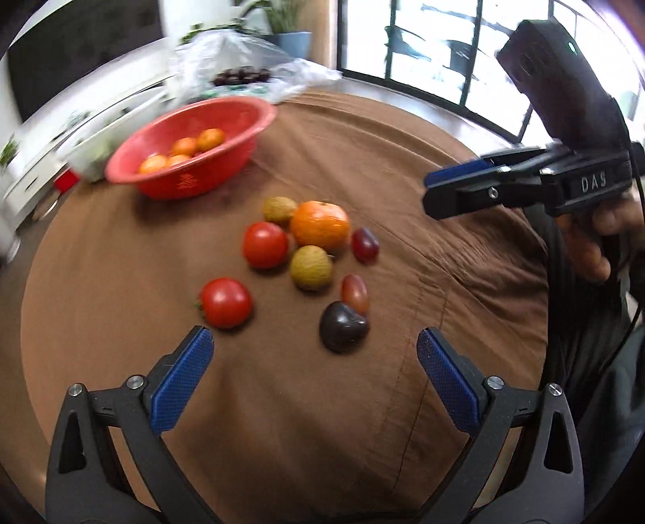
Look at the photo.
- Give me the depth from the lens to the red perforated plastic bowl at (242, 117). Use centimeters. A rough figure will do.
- Approx. 28cm.
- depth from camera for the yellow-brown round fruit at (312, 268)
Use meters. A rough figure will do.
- Approx. 0.15m.
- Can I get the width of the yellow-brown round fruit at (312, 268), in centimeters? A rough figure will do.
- Approx. 3cm.
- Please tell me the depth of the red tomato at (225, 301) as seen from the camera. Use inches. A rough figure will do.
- Approx. 5in.
